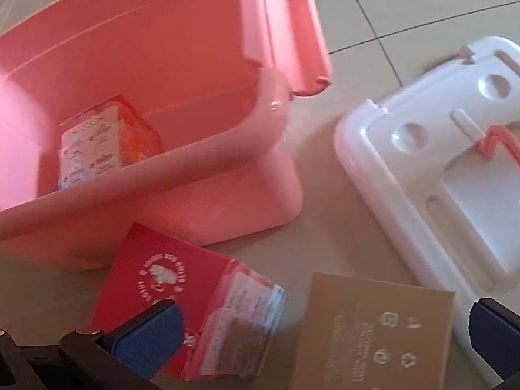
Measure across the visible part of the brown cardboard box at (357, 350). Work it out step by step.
Actual size: about 7.0 cm
Endpoints: (297, 341), (446, 365)
Size in pixels = sqrt((446 - 297)^2 + (365 - 341)^2) = 151 px
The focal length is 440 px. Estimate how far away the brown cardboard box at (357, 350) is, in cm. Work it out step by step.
Depth = focal length * actual size / size in pixels = 440 * 7.0 / 151 = 20.4 cm
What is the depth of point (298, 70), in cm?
23.8
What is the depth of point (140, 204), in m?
0.230
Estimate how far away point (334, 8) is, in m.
0.421
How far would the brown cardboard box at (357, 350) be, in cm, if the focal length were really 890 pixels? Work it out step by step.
Depth = focal length * actual size / size in pixels = 890 * 7.0 / 151 = 41.3 cm
